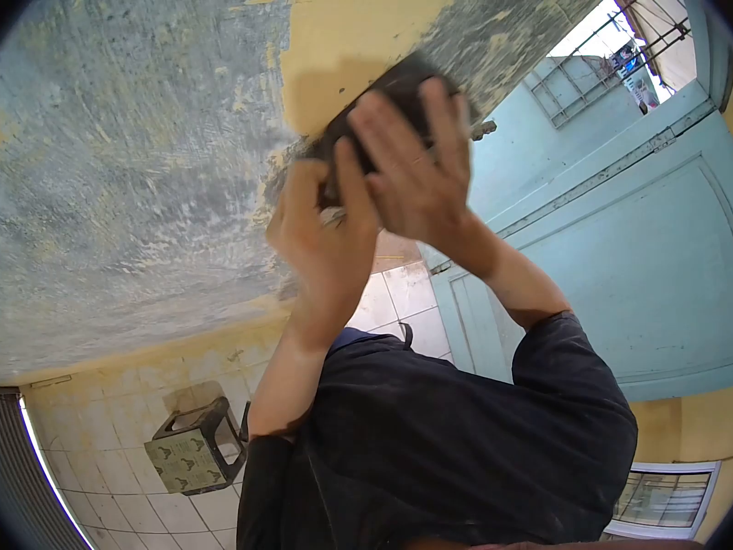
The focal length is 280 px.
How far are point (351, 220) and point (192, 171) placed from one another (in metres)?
0.13

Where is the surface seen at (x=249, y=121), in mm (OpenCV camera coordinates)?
(-75, -99, 151)

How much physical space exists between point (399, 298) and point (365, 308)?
0.22 m

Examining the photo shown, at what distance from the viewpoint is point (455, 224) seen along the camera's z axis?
266 mm

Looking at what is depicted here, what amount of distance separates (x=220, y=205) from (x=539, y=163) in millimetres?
1264

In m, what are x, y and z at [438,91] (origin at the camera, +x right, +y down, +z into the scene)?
(0.051, -0.128, 0.163)

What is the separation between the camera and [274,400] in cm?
28.4

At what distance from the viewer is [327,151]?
7.85 inches

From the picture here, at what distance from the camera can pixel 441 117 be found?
0.18m

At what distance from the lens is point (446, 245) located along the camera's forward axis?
0.28 meters

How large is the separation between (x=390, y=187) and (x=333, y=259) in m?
0.07

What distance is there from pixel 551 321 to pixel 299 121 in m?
0.38

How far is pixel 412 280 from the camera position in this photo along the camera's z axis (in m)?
1.73

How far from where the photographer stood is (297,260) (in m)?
0.20

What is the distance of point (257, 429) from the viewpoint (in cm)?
29.7

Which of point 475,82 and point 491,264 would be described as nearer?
point 475,82

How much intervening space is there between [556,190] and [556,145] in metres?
0.22

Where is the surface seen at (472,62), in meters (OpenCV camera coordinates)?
(0.075, -0.151, 0.147)

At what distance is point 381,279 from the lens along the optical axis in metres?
1.65
